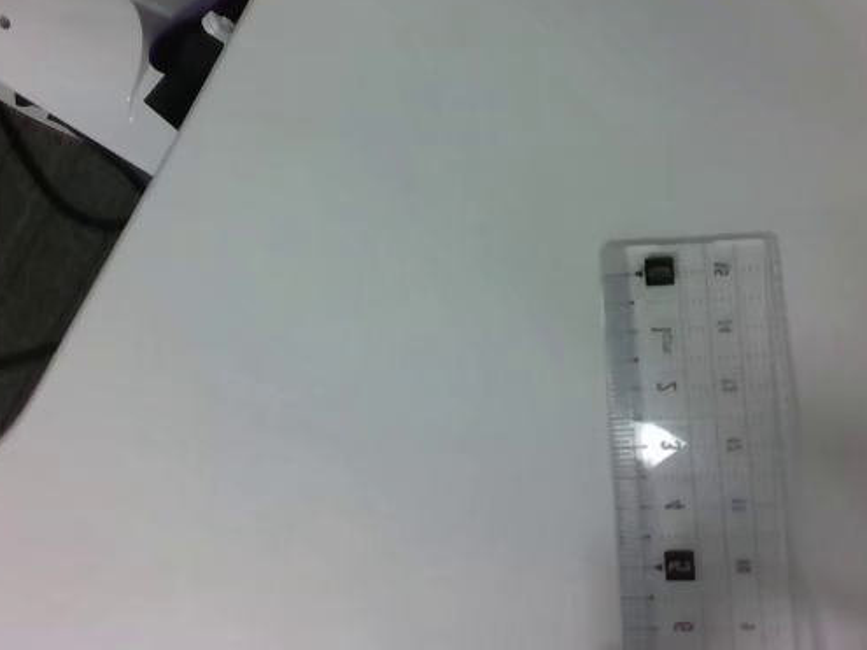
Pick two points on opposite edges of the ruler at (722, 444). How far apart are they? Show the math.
Actual size ≈ 3.0 cm
Endpoints: (614, 451), (790, 440)
Size in pixels = √((790 - 614)² + (451 - 440)²) = 176 px
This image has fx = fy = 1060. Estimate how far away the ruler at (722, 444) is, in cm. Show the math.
Distance from the camera = focal length · actual size / size in pixels = 1060 · 3.0 / 176 = 18.1 cm
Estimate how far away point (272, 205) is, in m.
0.198
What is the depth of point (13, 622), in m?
0.206
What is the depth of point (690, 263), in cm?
18.7
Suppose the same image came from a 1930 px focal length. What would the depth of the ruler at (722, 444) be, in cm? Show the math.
Distance from the camera = focal length · actual size / size in pixels = 1930 · 3.0 / 176 = 32.9 cm
